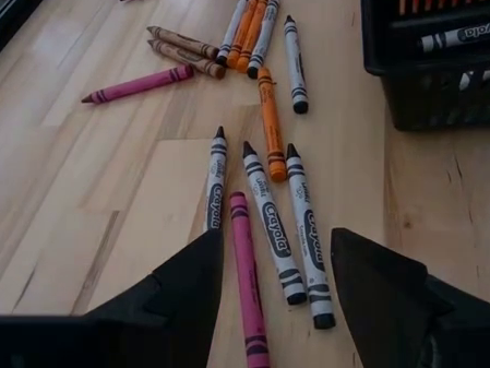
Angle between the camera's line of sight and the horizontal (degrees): 52 deg
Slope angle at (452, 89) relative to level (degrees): 79 deg
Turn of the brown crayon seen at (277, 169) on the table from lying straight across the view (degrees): 86 deg
